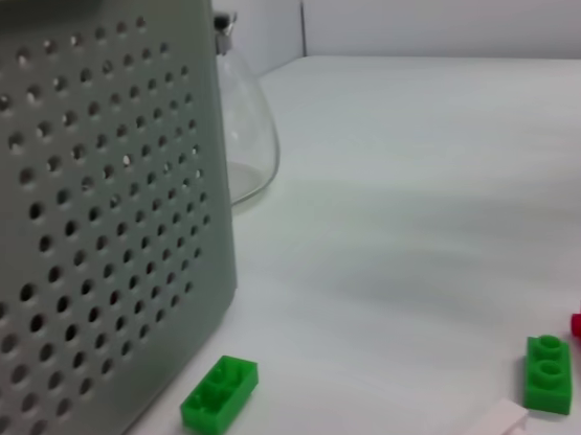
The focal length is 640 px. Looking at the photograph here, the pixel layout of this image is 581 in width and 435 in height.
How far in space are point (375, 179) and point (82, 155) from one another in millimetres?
281

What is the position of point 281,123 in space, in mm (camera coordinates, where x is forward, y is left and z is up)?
(583, 9, 86)

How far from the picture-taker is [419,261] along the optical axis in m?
0.339

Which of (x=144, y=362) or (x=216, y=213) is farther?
(x=216, y=213)

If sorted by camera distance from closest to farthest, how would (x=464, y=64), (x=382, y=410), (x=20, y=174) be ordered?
(x=20, y=174), (x=382, y=410), (x=464, y=64)

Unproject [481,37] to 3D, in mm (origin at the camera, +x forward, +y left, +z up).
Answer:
(759, -223, 212)

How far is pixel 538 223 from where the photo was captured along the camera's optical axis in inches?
14.48

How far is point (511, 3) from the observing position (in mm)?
732

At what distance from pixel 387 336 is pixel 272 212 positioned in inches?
5.84

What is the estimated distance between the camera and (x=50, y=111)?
177 mm

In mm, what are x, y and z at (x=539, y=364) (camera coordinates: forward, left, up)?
(242, -92, -55)

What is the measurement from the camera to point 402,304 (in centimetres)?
30.3

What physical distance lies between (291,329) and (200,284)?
5.3 cm

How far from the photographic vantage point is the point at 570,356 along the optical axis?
0.816 feet

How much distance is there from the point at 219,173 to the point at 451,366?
0.124 metres

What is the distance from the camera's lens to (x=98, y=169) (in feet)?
0.648

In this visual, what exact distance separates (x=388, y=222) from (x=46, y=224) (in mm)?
240

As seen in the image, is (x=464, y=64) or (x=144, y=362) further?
(x=464, y=64)

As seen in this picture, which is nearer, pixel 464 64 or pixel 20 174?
pixel 20 174

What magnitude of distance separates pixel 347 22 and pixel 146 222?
0.650 m

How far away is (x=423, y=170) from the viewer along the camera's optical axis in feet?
1.481

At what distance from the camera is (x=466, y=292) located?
310mm

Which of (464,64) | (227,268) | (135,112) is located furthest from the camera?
(464,64)
